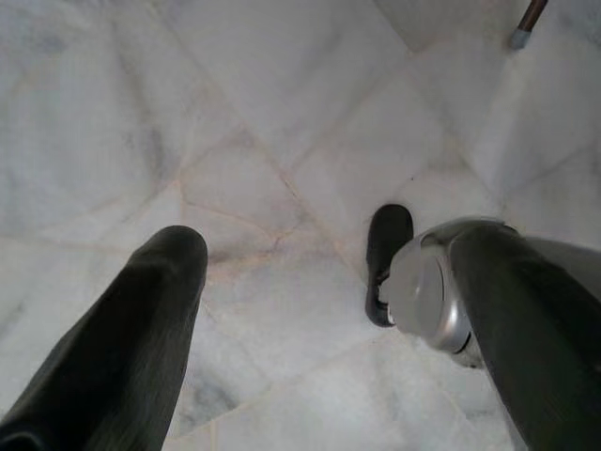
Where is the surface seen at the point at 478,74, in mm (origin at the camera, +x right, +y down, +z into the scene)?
(266, -229, 580)

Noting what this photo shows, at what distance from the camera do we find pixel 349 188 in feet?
1.950

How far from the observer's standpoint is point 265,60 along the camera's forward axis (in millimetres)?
592

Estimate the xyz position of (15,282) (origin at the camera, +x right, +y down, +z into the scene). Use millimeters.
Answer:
(-493, 101, 628)

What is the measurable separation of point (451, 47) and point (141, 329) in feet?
2.113

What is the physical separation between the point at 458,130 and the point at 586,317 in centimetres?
58.1

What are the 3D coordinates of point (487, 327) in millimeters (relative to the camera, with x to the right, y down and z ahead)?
(40, 23, 83)

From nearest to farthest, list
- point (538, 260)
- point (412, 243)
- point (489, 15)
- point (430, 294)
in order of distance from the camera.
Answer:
point (538, 260) < point (430, 294) < point (412, 243) < point (489, 15)

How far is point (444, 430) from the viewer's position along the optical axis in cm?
59.6

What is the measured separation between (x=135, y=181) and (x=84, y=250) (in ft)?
0.466

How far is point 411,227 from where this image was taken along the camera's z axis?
1.878ft

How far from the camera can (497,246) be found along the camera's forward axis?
87 mm

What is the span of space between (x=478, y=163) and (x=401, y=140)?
0.128m

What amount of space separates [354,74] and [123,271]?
1.898 feet

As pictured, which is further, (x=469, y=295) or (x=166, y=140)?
(x=166, y=140)

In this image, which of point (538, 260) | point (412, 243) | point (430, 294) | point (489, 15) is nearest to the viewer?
point (538, 260)

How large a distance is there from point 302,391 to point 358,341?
122 mm

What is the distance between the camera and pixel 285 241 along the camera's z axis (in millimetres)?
601

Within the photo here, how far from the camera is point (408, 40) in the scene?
22.96 inches

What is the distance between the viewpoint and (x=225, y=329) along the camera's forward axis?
0.610m

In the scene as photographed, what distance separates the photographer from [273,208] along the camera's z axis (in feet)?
1.973

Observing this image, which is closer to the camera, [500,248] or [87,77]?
[500,248]

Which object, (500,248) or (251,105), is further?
(251,105)
